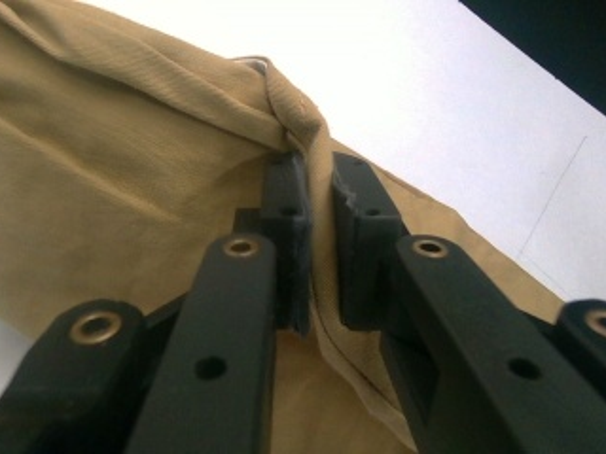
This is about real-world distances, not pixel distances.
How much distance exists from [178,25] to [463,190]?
218 mm

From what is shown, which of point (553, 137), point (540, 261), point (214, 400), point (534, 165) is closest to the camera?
point (214, 400)

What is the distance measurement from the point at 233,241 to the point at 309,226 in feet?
0.06

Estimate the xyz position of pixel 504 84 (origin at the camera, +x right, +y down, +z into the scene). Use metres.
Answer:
(0.178, -0.127, 0.371)

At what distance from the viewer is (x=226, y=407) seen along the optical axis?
4.8cm

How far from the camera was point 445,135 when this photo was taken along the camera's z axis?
0.30m

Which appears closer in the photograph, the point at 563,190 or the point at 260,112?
the point at 260,112

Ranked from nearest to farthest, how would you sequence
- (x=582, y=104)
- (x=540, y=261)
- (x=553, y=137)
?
(x=540, y=261), (x=553, y=137), (x=582, y=104)

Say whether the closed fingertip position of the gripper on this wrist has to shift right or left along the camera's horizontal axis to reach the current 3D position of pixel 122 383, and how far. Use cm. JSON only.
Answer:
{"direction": "left", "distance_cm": 2.5}

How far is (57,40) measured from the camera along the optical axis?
115mm

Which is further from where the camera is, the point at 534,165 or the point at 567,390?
the point at 534,165

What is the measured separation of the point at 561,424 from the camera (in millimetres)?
47

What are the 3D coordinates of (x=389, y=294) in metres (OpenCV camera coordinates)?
(0.018, 0.014, 0.087)

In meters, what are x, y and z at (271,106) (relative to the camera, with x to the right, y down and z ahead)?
(-0.010, -0.037, 0.125)

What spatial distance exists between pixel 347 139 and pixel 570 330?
21.4cm

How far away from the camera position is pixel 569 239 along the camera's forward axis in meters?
0.29

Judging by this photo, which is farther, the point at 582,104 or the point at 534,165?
the point at 582,104

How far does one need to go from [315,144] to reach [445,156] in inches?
8.13

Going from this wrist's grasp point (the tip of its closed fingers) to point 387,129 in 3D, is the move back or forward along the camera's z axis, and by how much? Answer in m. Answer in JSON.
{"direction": "forward", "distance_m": 0.176}

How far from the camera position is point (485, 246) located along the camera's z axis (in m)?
0.26

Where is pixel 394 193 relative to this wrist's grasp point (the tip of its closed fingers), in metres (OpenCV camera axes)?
(0.055, -0.015, 0.143)

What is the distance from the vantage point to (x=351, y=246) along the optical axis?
8.9 centimetres

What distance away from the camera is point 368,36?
33.4 cm

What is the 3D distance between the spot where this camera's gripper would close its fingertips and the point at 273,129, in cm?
3.3

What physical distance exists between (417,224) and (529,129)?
6.99 inches

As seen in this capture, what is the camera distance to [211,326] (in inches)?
2.37

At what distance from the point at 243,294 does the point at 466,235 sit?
0.714 ft
